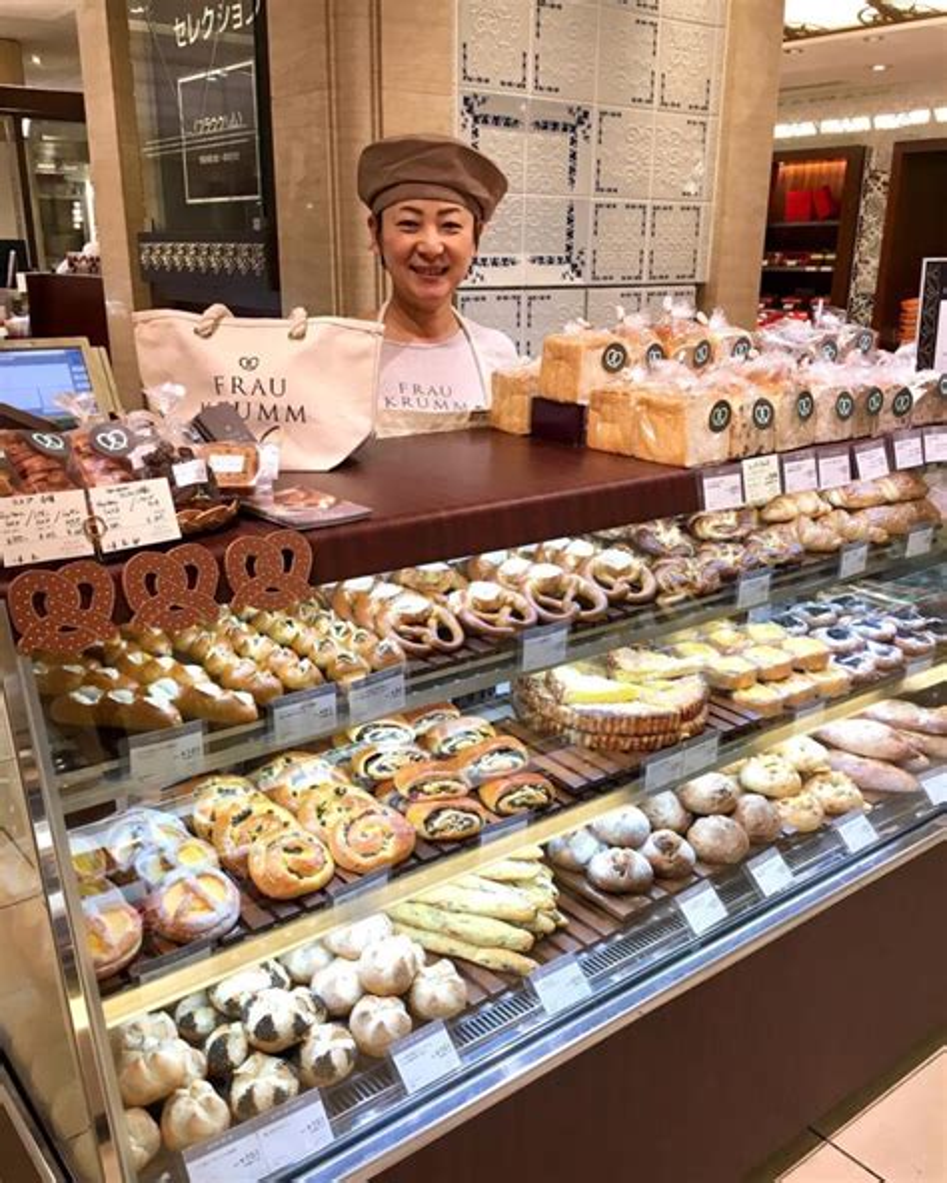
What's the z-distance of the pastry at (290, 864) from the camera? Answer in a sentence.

The pastry at (290, 864) lies at roughly 84.7 in from the camera.

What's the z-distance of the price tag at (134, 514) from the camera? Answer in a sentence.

The price tag at (134, 514) lies at roughly 70.9 in from the camera.

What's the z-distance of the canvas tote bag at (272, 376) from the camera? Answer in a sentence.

The canvas tote bag at (272, 376) lies at roughly 84.1 in from the camera.

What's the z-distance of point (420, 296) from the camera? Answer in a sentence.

Point (420, 296) lies at roughly 126.3 in from the camera.

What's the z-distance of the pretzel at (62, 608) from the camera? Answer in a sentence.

The pretzel at (62, 608) lies at roughly 69.0 in from the camera.

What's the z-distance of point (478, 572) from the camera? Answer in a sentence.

Point (478, 572) lies at roughly 97.1 in from the camera.

